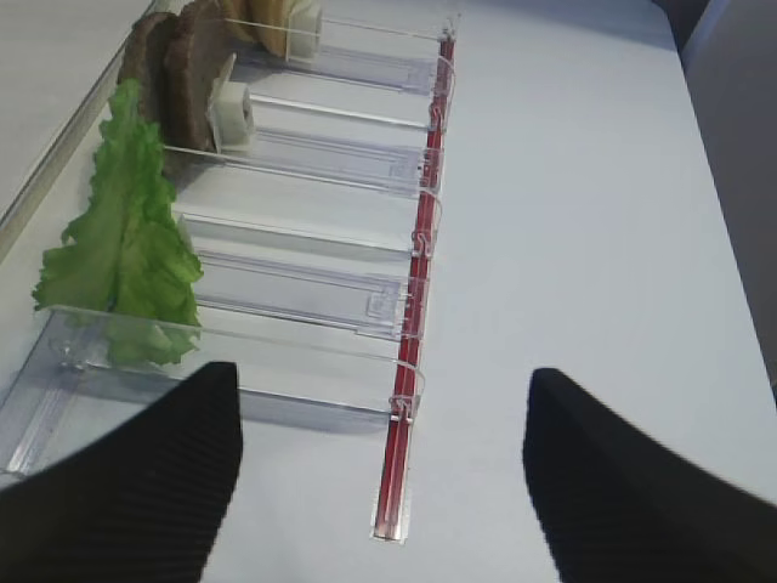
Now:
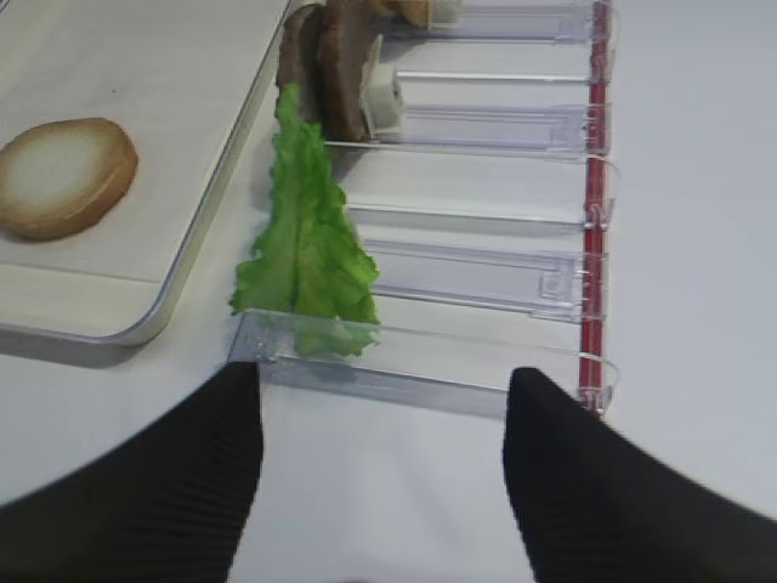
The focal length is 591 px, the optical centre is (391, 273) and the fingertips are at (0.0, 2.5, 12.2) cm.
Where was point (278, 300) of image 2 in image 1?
[92, 300]
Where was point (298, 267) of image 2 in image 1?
[119, 268]
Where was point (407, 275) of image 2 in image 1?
[239, 287]
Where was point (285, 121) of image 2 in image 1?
[117, 110]
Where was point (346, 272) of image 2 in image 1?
[169, 272]
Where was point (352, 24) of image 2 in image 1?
[206, 40]
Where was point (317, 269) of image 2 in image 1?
[139, 269]
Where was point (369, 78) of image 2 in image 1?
[219, 93]
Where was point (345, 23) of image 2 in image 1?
[197, 35]
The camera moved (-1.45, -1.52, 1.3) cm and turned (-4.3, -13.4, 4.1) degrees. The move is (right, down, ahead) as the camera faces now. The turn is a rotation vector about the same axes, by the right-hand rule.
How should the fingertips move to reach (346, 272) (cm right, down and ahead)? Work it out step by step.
In image 1: (169, 272)
Lens distortion: small
Without the rotation = (169, 272) rotated by (4.3, 13.4, -4.1) degrees = (315, 239)
Disparity in y = 239 - 272 = -33 px
Pixels from centre = 239 - 273 = -34 px
Depth = (focal length * move down - pixels from centre * move ahead) / disparity = (591 * (-1.52) - (-34) * 1.3) / (-33) = (-898.32 - (-44.2)) / (-33) = -854.12 / (-33) = 25.9 cm
Right of the camera = (x - centre x) * depth / focal length = (346 - 391) * 25.9 / 591 = -2.0 cm
Down from the camera = (y - centre y) * depth / focal length = (272 - 273) * 25.9 / 591 = 0.0 cm
Offset = (right, down, depth) - fingertips = (-2.0, 0.0, 25.9) - (0.0, 2.5, 12.2) = (-2.0, -2.5, 13.7) cm
Between the fingers? no
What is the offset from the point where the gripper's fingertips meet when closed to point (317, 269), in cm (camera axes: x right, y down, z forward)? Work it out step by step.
In image 1: (139, 269)
Lens distortion: small
Without the rotation = (139, 269) rotated by (4.3, 13.4, -4.1) degrees = (288, 238)
Disparity in y = 238 - 269 = -31 px
Pixels from centre = 238 - 273 = -35 px
Depth = (focal length * move down - pixels from centre * move ahead) / disparity = (591 * (-1.52) - (-35) * 1.3) / (-31) = (-898.32 - (-45.5)) / (-31) = -852.82 / (-31) = 27.5 cm
Right of the camera = (x - centre x) * depth / focal length = (317 - 391) * 27.5 / 591 = -3.4 cm
Down from the camera = (y - centre y) * depth / focal length = (269 - 273) * 27.5 / 591 = -0.2 cm
Offset = (right, down, depth) - fingertips = (-3.4, -0.2, 27.5) - (0.0, 2.5, 12.2) = (-3.4, -2.7, 15.3) cm
Between the fingers? no
